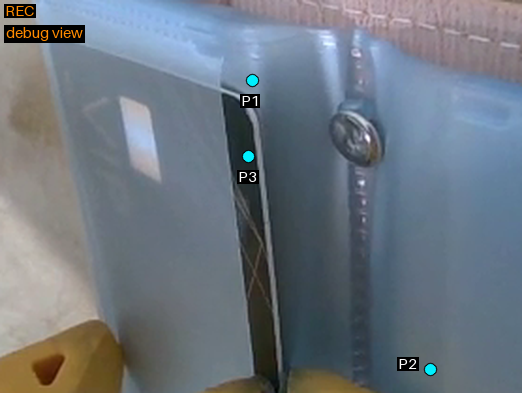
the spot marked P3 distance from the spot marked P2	3.4 cm.
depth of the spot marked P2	9.0 cm.
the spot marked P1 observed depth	8.6 cm.
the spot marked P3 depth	9.1 cm.
